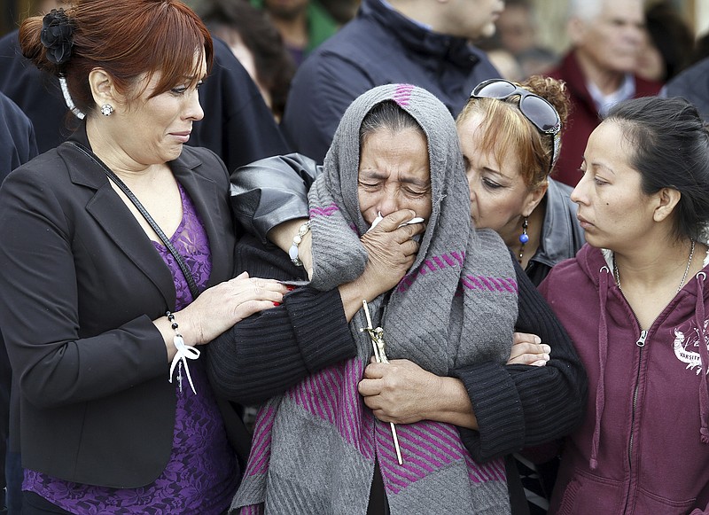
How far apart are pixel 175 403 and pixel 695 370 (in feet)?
4.47

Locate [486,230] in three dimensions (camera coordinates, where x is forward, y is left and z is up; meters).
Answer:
(2.59, -0.38, 0.08)

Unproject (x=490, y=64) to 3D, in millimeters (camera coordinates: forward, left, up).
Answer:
(4250, -633, 899)

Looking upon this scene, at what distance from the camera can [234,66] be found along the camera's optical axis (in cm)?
325

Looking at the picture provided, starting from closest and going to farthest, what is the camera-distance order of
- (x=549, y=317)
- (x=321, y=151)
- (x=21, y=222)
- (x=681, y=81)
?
(x=21, y=222) → (x=549, y=317) → (x=321, y=151) → (x=681, y=81)

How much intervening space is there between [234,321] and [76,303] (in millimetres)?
385

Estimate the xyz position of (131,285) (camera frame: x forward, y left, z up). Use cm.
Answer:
(223, 54, -7)

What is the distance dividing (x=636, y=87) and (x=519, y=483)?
3727mm

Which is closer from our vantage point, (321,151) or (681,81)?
(321,151)

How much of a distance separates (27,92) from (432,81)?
160 cm

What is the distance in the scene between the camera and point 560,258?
2848 mm

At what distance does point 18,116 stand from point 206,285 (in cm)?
87

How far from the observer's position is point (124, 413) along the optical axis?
2.29 m

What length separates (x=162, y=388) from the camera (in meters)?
2.32

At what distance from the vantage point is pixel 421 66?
3787mm

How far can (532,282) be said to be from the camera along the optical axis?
2693 mm

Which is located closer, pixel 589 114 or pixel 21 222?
pixel 21 222

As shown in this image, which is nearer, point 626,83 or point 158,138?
point 158,138

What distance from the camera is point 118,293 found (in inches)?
87.6

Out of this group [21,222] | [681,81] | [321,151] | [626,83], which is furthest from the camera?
[626,83]

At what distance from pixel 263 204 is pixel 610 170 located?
95cm

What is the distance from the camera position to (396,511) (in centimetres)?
226

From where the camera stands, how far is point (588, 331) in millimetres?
2576
